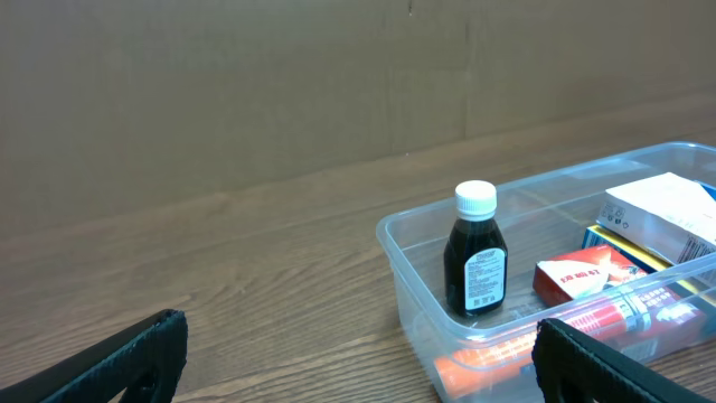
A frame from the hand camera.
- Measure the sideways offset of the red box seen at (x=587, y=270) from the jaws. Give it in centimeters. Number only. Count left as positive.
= -18.9
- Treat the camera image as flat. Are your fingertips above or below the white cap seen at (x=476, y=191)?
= below
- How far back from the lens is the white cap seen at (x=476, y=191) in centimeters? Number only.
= 26.9
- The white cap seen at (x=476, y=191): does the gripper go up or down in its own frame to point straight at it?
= down
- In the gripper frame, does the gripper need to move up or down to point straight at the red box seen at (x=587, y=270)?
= down
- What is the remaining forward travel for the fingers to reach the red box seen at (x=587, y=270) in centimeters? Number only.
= 17.3
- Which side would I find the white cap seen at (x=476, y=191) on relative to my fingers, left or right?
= right
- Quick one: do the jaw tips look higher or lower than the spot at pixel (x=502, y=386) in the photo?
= higher
